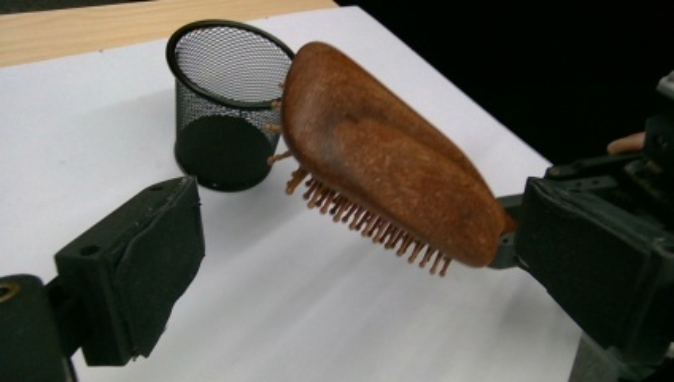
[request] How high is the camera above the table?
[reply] 246 mm
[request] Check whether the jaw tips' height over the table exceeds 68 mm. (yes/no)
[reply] yes
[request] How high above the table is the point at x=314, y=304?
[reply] 0 mm
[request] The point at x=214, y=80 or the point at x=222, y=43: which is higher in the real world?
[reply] the point at x=222, y=43
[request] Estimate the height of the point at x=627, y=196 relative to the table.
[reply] 149 mm
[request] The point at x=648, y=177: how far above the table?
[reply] 161 mm
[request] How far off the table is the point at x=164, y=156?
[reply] 0 mm
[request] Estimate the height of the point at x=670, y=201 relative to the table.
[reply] 164 mm
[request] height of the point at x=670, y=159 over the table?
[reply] 175 mm
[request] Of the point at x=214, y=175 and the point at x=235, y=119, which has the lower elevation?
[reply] the point at x=214, y=175
